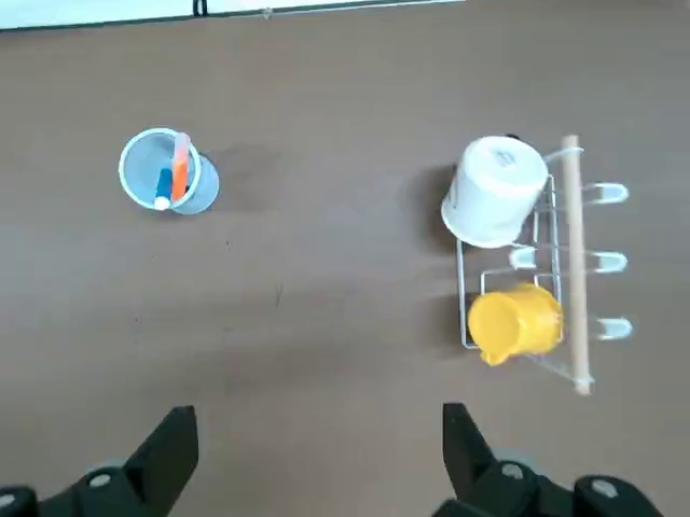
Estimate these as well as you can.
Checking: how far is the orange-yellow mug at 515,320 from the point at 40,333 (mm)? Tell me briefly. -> Between the orange-yellow mug at 515,320 and the point at 40,333, the distance is 602 mm.
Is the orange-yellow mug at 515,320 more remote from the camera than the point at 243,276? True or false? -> false
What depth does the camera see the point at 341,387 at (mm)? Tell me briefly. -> Relative to the camera, the point at 341,387 sits at a depth of 568 mm.
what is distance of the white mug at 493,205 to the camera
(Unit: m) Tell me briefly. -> The estimated depth of the white mug at 493,205 from the camera is 0.418 m.
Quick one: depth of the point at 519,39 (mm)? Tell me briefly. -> From the viewpoint of this photo, the point at 519,39 is 562 mm away.
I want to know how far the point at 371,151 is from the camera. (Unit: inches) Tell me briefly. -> The depth of the point at 371,151 is 22.1 in.
